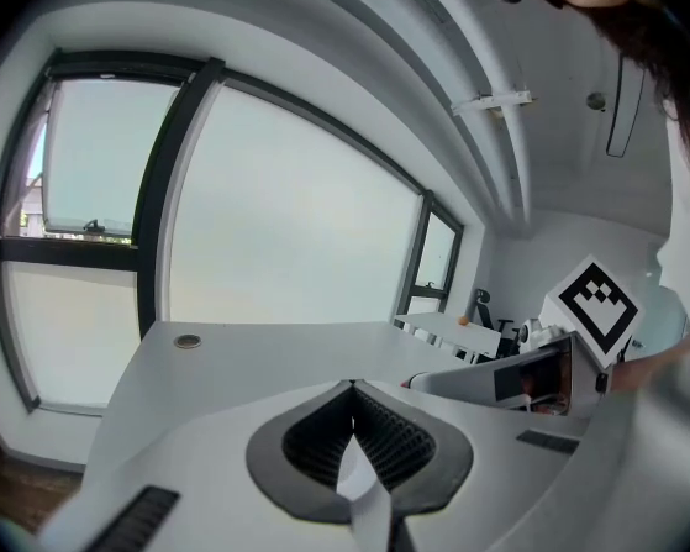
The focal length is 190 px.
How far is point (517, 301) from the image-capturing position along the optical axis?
2.106m

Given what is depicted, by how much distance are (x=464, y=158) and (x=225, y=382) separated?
1823 millimetres

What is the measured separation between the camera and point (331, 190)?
101.8cm

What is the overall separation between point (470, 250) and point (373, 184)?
1.513m

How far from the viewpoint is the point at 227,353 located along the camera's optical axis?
36.1 centimetres

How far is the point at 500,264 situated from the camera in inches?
93.03

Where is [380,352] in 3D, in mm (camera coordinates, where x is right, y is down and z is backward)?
(110, 237, -540)

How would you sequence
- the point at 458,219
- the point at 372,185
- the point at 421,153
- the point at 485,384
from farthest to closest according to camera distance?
the point at 458,219
the point at 372,185
the point at 421,153
the point at 485,384

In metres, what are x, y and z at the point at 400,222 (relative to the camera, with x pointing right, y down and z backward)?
(0.438, -0.427, -1.424)

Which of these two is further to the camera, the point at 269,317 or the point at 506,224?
the point at 506,224

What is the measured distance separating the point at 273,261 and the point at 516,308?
3158 millimetres

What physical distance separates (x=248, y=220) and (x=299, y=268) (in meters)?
0.354

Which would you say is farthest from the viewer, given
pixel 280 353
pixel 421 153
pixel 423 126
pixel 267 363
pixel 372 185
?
pixel 372 185

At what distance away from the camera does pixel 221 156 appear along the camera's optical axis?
26.14 inches

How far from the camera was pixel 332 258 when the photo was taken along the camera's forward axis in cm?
111.5

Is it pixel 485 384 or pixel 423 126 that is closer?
pixel 485 384

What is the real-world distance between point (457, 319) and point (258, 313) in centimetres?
148.5

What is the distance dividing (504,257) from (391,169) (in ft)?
7.993

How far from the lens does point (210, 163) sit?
0.644m

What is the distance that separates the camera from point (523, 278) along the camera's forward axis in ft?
6.824

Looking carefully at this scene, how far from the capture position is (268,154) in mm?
781

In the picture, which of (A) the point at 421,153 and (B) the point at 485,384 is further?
(A) the point at 421,153

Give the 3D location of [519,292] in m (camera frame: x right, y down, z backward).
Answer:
(2.553, 0.194, -2.111)
